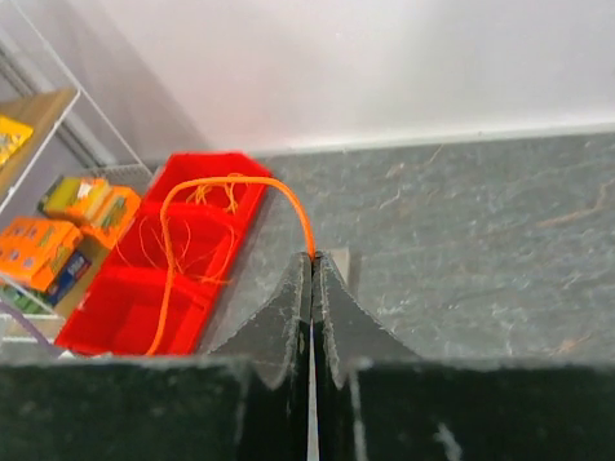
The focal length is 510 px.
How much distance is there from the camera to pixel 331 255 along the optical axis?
2.304 feet

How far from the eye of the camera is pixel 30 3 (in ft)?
2.607

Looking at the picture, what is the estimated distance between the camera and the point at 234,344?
0.087 meters

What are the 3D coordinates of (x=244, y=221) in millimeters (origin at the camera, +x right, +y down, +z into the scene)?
(-95, -14, 775)

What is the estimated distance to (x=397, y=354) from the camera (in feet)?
0.262

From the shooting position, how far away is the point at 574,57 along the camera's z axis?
66.7 cm

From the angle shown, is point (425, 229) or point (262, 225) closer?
point (425, 229)

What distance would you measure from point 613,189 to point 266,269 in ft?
1.592

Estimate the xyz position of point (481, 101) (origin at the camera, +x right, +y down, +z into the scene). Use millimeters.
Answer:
(266, -198, 757)

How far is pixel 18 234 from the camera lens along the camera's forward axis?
2.607ft

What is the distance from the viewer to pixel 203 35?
77.3cm

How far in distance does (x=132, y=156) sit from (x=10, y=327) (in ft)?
1.339

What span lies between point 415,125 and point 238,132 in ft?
1.062

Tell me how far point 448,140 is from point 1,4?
2.478 ft

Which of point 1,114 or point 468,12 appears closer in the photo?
point 468,12

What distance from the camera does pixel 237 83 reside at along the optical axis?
83.8cm

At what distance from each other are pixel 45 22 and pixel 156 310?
20.05 inches

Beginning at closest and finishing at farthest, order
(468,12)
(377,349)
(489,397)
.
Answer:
(489,397) → (377,349) → (468,12)

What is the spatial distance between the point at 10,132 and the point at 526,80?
2.380 feet

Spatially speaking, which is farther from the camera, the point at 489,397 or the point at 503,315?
the point at 503,315

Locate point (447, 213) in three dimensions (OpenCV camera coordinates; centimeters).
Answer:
(19.8, -2.4, 70.8)

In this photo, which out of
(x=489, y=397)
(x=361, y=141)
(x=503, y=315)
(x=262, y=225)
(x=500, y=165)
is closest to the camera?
(x=489, y=397)

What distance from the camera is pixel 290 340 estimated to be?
0.088 metres
